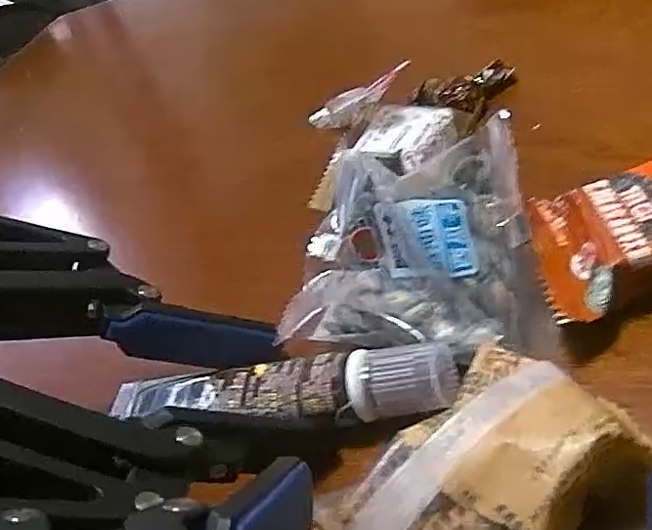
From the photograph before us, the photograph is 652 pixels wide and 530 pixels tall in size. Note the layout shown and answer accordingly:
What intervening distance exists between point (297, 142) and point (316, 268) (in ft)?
0.372

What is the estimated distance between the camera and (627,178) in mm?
210

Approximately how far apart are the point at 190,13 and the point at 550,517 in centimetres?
54.4

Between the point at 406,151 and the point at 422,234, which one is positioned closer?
the point at 422,234

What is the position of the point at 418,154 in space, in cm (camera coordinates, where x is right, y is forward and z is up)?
(3.3, 25.9, 4.0)

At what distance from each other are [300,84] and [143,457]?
0.910 feet

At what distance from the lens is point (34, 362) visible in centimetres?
31.1

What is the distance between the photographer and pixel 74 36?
0.694m

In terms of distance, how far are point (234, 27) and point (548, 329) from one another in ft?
1.282

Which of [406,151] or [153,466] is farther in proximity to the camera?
[406,151]

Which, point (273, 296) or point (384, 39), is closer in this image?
point (273, 296)

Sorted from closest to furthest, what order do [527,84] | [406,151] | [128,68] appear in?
1. [406,151]
2. [527,84]
3. [128,68]

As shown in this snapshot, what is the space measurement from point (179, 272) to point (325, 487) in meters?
0.140

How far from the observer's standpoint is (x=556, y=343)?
0.654ft

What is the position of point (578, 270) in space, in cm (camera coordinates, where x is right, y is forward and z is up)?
(7.1, 19.9, -0.1)

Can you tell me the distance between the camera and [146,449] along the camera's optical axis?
16.4 cm

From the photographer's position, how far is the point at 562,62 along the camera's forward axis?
0.321 metres

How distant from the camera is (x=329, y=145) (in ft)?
1.108

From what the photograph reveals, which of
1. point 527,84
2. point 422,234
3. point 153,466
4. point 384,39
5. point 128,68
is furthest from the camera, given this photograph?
point 128,68

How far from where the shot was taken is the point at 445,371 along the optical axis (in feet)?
0.643

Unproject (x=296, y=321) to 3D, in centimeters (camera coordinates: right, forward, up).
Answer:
(-1.0, 23.8, -1.8)

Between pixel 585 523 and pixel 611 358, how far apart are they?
0.174ft

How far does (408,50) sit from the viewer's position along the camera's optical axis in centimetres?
38.2
